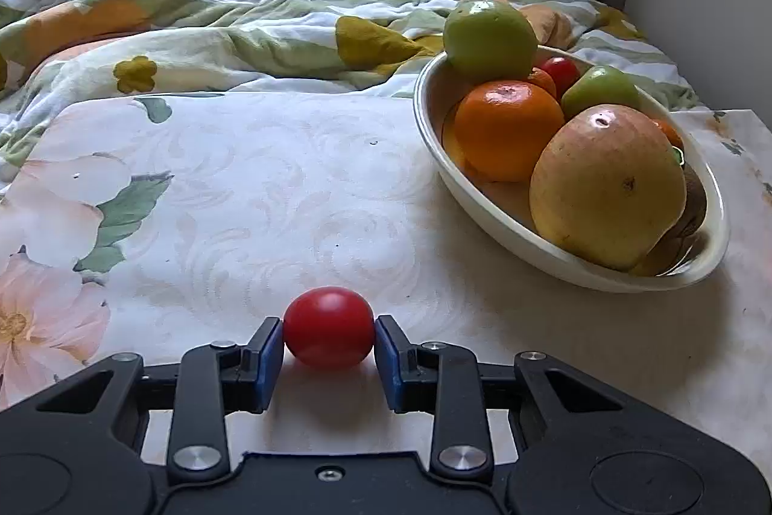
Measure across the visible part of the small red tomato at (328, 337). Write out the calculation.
True size: about 2.7 cm
Edges: (327, 286), (330, 368)
Apparent size = sqrt((330 - 327)^2 + (368 - 286)^2) = 82 px
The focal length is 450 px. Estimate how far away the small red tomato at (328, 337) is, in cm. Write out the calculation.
Depth = focal length * true size / apparent size = 450 * 2.7 / 82 = 14.8 cm
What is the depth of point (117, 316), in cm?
16.7
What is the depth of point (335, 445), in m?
0.140
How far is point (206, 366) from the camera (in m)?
0.093
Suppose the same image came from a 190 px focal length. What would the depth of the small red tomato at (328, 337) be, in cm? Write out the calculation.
Depth = focal length * true size / apparent size = 190 * 2.7 / 82 = 6.3 cm
